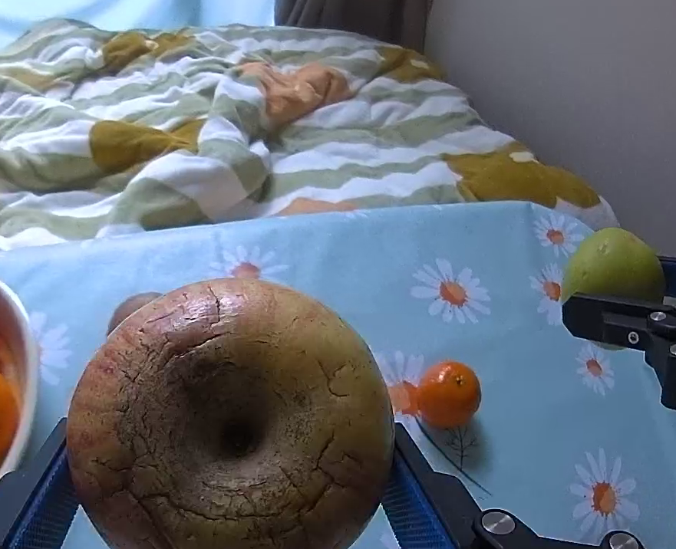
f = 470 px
The big russet apple @ (228,433) is how far from the camera?
3.3 inches
More than 5 inches between the camera and the daisy tablecloth @ (620,487)?
yep
From this vantage point, how far off is the white bowl @ (22,325)?
8.2 inches
